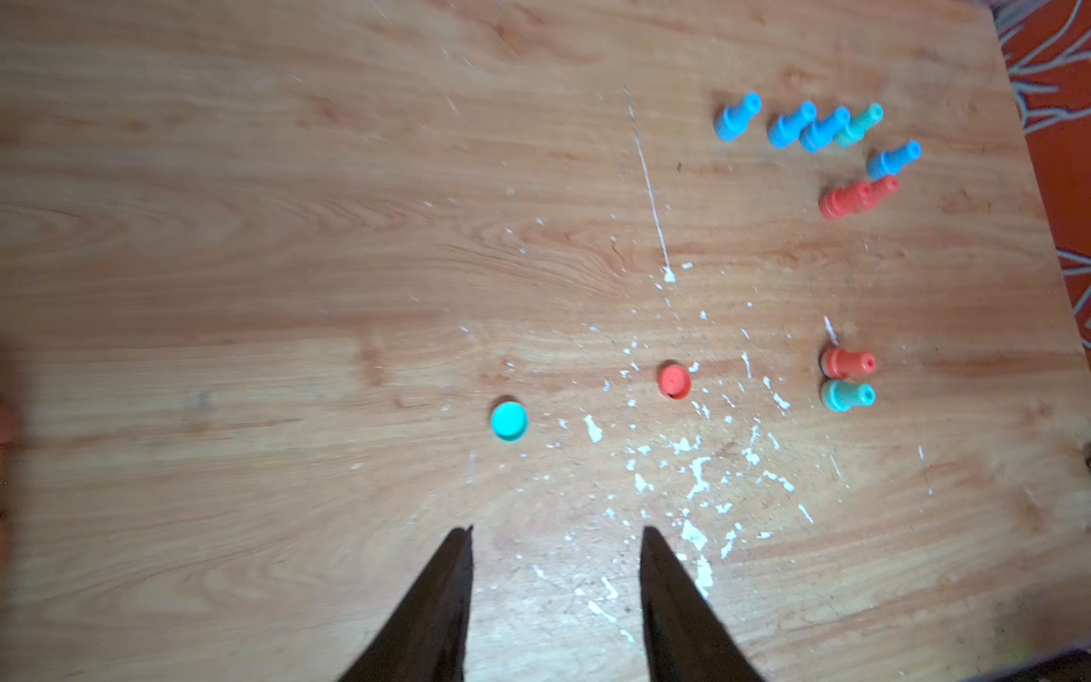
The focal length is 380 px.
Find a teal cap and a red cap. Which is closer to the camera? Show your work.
Teal cap: at (509, 421), depth ≈ 27.5 cm
Red cap: at (673, 381), depth ≈ 31.4 cm
Depths: 27.5 < 31.4
Closer: teal cap
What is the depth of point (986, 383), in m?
0.403
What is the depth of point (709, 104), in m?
0.376
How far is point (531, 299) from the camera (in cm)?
29.9
